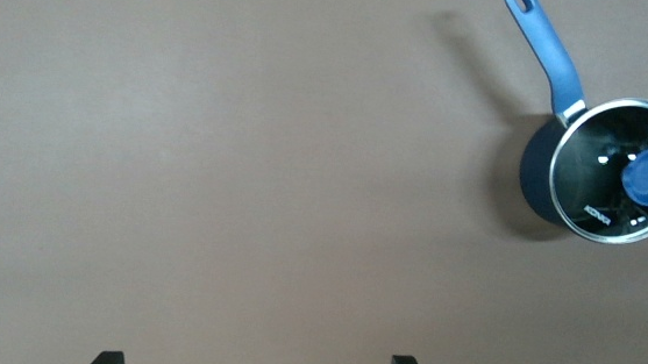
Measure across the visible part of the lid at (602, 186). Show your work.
Real size: about 16.0 cm
Edge pixels: (602, 106), (602, 241)
Size in the image = 241 - 106 = 135 px
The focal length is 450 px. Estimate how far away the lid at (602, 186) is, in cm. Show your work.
Depth = focal length * real size / size in the image = 450 * 16.0 / 135 = 53.3 cm
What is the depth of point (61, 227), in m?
0.636
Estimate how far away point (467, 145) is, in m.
0.612
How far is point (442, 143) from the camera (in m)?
0.612
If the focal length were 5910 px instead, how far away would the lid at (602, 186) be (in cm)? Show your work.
Depth = focal length * real size / size in the image = 5910 * 16.0 / 135 = 700.4 cm
